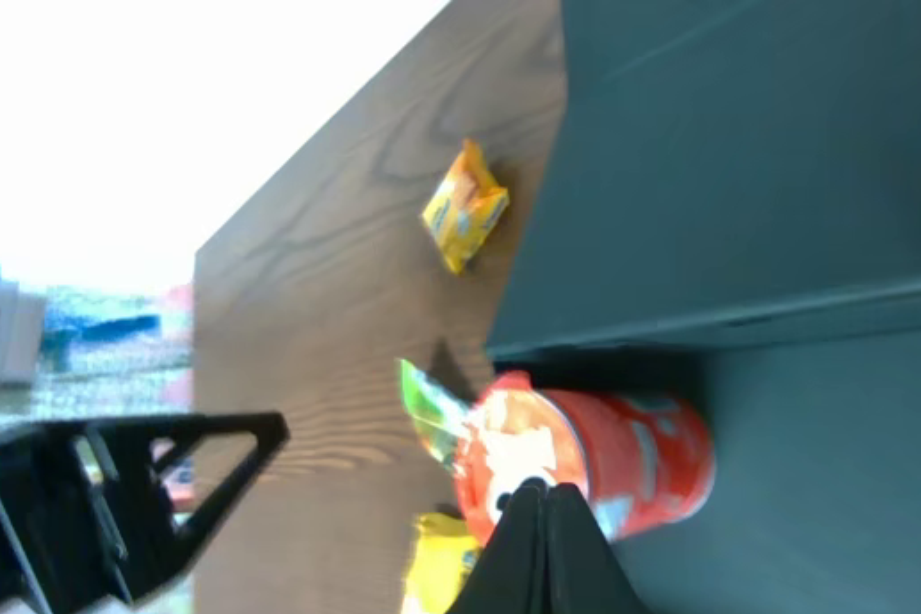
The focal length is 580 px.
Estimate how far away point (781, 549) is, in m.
0.252
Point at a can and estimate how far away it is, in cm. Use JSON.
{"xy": [595, 452], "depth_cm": 21.3}
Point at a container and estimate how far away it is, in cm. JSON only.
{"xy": [811, 232], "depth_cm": 18.7}
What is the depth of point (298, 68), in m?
0.562
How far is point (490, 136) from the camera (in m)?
0.410
